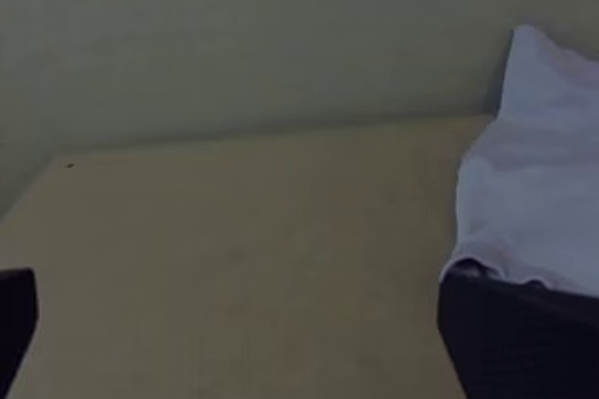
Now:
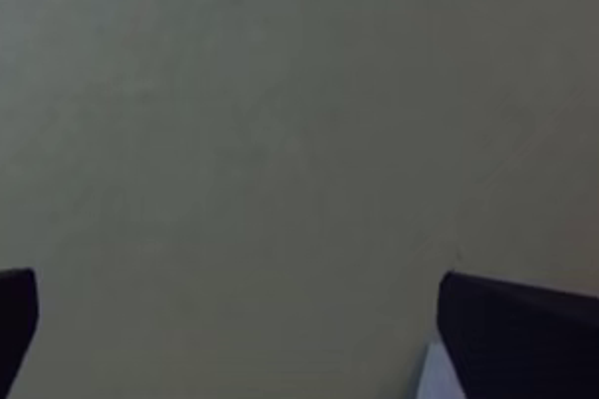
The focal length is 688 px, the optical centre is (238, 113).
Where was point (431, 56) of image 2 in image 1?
out of view
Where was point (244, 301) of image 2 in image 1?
out of view
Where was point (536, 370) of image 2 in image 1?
on the gripper
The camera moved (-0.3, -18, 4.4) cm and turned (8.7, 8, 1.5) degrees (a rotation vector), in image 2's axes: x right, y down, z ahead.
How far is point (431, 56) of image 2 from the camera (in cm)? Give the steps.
In image 1: out of view, so can't triangulate
Depth: about 49.3 cm
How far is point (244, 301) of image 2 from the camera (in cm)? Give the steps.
In image 1: out of view, so can't triangulate
Depth: about 52.1 cm
